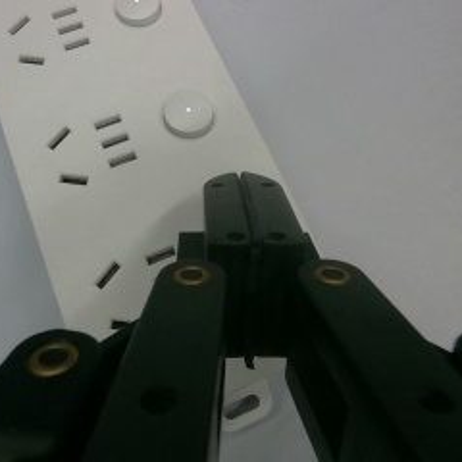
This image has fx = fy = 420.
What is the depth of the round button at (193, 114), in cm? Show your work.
True size ≈ 1.5 cm
Opposite edges: (162, 114), (214, 114)
Apparent size = 214 − 162 = 52 px
Depth = focal length × true size ÷ apparent size = 420 × 1.5 ÷ 52 = 12.1 cm
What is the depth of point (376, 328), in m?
0.064
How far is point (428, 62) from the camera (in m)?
0.165
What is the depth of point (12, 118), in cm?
12.1
